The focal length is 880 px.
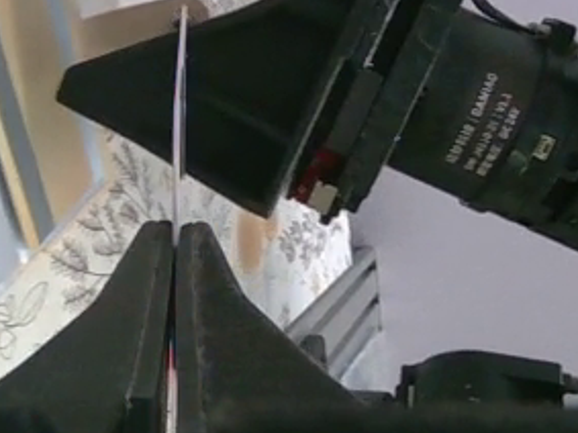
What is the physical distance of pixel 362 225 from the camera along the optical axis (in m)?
0.779

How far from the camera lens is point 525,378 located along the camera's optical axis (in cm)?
44.7

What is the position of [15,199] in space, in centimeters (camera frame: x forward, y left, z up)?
(26.4, 8.5, 0.5)

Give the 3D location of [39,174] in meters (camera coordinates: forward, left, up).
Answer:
(0.277, 0.081, 0.013)

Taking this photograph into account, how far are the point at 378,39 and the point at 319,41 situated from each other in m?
0.019

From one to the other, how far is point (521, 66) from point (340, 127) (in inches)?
2.22

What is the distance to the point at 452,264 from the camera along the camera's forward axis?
765mm

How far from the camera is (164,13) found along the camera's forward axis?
1.063 ft

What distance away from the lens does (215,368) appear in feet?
0.278

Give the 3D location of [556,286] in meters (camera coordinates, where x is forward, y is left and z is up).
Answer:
(0.738, -0.211, -0.054)

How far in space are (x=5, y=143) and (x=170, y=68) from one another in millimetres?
55

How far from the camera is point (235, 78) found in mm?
262

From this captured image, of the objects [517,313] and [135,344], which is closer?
[135,344]

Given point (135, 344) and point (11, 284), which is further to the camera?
point (11, 284)

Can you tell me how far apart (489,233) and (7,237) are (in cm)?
54.5

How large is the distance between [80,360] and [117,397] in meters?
0.011

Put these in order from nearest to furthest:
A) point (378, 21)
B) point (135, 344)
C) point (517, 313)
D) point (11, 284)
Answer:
point (135, 344) < point (378, 21) < point (11, 284) < point (517, 313)

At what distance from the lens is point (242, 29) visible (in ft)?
0.846

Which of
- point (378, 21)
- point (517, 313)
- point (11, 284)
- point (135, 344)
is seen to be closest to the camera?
point (135, 344)

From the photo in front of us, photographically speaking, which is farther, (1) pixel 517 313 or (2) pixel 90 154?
(1) pixel 517 313

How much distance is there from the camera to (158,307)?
0.103 meters

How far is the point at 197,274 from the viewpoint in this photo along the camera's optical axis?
11.5 cm

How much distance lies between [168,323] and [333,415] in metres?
0.067
